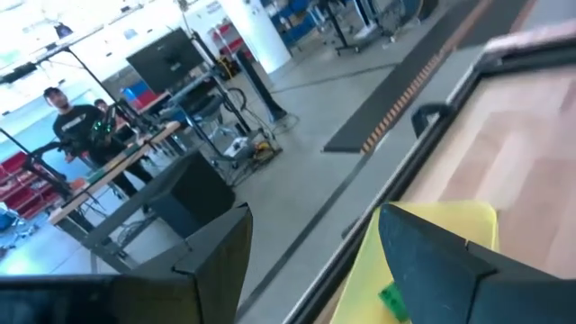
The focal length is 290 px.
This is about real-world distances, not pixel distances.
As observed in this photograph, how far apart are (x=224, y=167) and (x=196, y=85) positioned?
0.961 metres

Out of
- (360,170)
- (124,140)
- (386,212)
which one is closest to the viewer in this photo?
(386,212)

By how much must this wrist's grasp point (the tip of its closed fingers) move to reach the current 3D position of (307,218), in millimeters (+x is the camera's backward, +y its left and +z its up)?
(-1867, -103, -344)

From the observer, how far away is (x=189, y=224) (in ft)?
7.363

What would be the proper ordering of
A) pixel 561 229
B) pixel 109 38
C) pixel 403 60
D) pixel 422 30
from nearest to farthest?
pixel 561 229
pixel 403 60
pixel 422 30
pixel 109 38

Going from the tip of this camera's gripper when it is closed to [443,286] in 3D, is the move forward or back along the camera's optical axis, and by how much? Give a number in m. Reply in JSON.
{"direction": "back", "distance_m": 0.041}

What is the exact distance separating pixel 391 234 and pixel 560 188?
1.172ft

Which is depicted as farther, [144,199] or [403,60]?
[403,60]

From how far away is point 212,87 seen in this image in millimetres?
3424

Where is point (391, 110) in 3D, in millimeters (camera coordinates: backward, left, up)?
(-2489, -860, 465)

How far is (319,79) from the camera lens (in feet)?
14.022

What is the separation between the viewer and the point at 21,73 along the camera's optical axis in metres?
3.665

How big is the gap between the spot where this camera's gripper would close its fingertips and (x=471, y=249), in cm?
5.2

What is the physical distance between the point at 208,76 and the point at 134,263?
2.038m

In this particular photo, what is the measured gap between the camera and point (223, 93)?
3.407 m

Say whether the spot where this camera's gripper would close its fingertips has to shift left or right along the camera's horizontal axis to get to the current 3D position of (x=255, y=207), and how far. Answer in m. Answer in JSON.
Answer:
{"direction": "left", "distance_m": 0.308}

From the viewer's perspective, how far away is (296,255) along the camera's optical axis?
5.770ft

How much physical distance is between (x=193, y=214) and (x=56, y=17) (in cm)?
390.5

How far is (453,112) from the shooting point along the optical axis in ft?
1.702

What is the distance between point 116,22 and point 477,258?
17.840 feet

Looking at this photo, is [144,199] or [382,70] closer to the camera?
[144,199]

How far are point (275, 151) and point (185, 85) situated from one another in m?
1.285

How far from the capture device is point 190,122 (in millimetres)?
3335

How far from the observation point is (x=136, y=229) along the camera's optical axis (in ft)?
9.275

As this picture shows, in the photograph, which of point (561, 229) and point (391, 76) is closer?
point (561, 229)

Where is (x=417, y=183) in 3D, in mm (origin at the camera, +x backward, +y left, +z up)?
(-452, -197, -29)

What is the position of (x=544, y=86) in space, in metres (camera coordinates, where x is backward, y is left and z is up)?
(-0.466, -0.411, 0.126)
